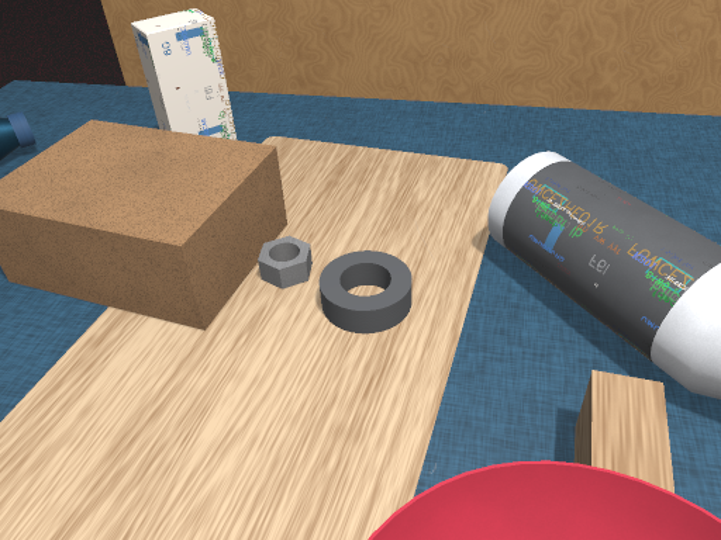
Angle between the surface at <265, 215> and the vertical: 0 deg
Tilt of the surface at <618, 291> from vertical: 18 deg
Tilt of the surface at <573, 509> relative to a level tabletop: 67 deg
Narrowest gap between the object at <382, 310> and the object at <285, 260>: 16 mm
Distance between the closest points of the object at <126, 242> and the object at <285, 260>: 6 mm
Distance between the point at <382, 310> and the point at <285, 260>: 97 mm
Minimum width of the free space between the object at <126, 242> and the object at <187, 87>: 40 mm
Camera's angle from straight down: 51 deg
